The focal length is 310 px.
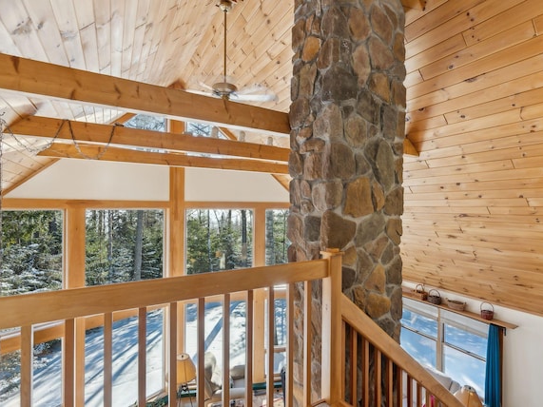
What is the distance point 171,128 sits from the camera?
6136 mm

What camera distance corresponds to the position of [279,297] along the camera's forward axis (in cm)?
701

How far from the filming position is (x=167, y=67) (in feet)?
14.9

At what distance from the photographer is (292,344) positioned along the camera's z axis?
173 cm

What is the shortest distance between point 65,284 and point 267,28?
16.4 ft

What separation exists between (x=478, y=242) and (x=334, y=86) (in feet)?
11.8

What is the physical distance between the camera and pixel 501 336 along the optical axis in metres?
5.13

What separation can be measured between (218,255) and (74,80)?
5212 millimetres

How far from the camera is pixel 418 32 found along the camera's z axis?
8.64 ft

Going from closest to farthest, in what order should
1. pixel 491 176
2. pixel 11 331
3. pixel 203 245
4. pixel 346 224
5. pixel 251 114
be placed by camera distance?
1. pixel 346 224
2. pixel 251 114
3. pixel 491 176
4. pixel 11 331
5. pixel 203 245

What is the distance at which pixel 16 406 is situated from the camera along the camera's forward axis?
455 centimetres

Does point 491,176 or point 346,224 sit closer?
point 346,224

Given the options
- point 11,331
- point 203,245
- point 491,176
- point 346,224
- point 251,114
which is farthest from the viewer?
point 203,245

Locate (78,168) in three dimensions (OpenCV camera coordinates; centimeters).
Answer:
(-323, -58, 524)

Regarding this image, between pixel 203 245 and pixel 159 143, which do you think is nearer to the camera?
pixel 159 143

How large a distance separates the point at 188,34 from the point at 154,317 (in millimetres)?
5091

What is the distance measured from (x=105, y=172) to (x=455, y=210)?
5.62 m

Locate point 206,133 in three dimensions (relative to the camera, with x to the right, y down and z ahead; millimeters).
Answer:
(-1374, -1492, 6587)

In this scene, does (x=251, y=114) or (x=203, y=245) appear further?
(x=203, y=245)

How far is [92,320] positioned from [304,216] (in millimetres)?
5111

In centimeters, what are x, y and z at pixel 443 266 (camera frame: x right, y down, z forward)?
(306, 112, 536)

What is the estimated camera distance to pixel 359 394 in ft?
6.91

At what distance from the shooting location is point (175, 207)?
242 inches
